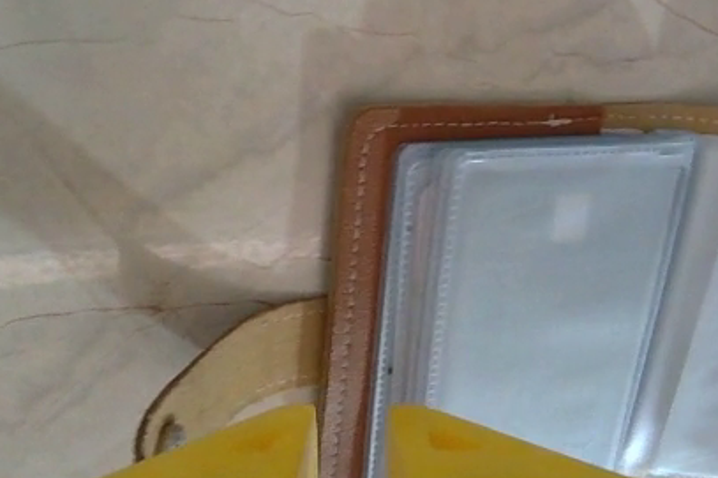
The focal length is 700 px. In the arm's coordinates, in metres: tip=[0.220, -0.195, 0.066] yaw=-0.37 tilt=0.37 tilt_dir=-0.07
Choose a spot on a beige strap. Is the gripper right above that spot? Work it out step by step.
Beige strap: pixel (269, 357)
Where the gripper would land: (260, 275)
Offset right in the picture ≈ 0.001 m
Offset up in the picture ≈ -0.018 m
Picture right, in the arm's axes = (cos(yaw), sin(yaw)) = (cos(-0.37), sin(-0.37)) = (0.932, -0.362)
Picture up, in the arm's axes = (-sin(yaw), cos(yaw)) = (0.362, 0.932)
Move = offset right × picture right + offset up × picture up = 0.001 × (0.932, -0.362) + (-0.018) × (0.362, 0.932) = (-0.006, -0.017) m
Target = tip + move = (0.220, -0.195) + (-0.006, -0.017) = (0.214, -0.212) m
Length of the move = √((-0.006)² + (-0.017)²) = 0.018 m
Lined up (within 0.02 m)? 0.018 < 0.02, so yes
